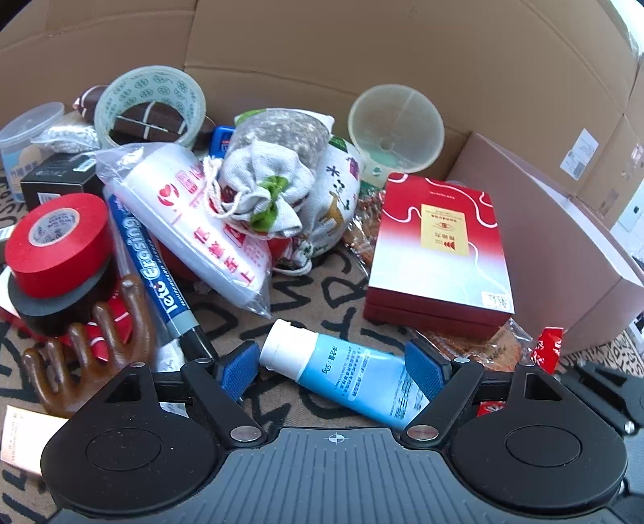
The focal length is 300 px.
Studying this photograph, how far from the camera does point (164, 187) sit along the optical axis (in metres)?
0.12

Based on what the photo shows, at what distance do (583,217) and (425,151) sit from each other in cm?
40.1

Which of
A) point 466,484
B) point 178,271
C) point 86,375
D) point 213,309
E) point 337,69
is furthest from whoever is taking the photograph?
point 337,69

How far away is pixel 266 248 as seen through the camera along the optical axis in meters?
0.19

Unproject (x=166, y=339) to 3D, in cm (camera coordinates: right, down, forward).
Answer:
(-8.0, 3.1, 12.6)

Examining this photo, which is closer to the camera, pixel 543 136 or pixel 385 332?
pixel 385 332

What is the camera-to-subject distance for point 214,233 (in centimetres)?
14.5

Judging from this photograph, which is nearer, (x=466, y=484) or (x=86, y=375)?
(x=466, y=484)

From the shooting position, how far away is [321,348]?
0.495ft

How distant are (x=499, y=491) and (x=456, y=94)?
0.38 metres

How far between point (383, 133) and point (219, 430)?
11.49 inches

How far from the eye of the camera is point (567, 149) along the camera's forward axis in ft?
1.18

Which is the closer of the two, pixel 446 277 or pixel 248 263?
pixel 248 263

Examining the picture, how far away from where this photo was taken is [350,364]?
0.15 metres

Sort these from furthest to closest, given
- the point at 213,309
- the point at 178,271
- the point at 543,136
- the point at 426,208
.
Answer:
the point at 543,136
the point at 426,208
the point at 213,309
the point at 178,271

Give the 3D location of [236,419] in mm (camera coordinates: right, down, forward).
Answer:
(-24, 36, 66)

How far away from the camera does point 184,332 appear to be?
13.0cm

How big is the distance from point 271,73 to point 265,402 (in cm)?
29.2

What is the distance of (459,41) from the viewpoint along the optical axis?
0.24 m

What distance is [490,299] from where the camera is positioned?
0.18 metres

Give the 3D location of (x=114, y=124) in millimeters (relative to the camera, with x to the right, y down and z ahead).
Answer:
(-195, -132, 189)

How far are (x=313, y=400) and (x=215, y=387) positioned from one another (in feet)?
0.29

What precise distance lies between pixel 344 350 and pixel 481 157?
299 mm
